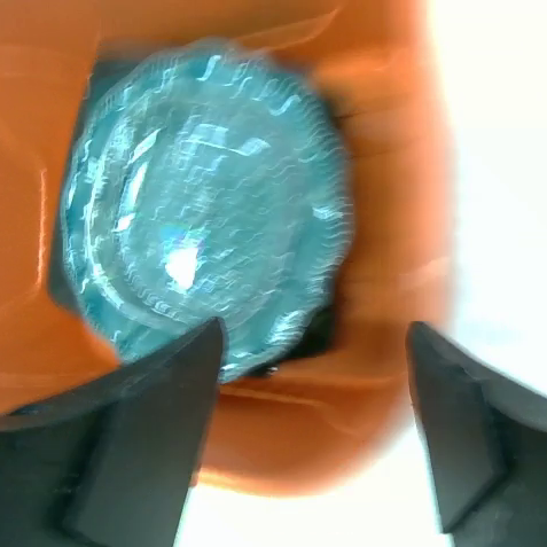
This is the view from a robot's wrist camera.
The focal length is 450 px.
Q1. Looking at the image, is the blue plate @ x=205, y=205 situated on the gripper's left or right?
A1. Left, as far as I can tell.

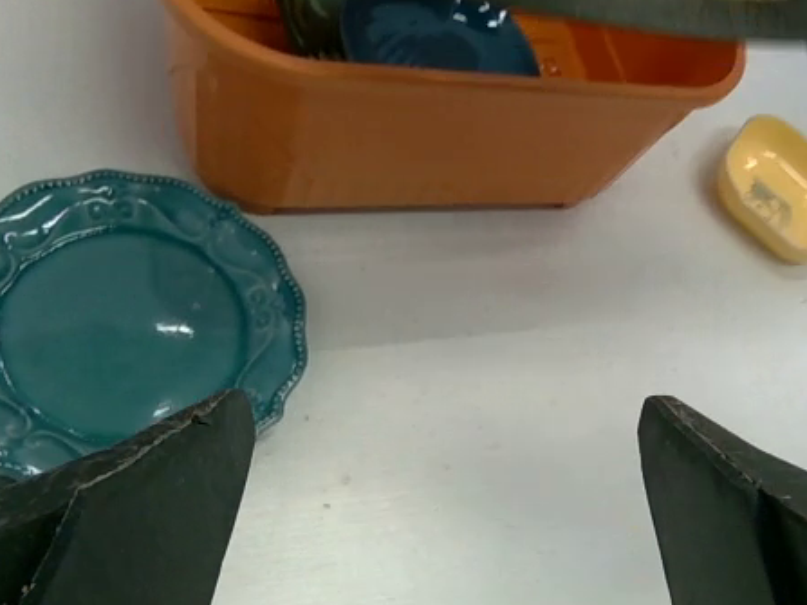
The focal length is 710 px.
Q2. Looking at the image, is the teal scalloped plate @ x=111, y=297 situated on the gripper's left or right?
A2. Left, as far as I can tell.

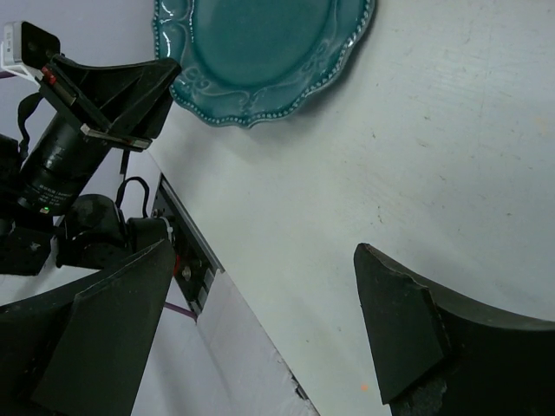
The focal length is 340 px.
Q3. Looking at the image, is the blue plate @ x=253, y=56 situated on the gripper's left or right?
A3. Left, as far as I can tell.

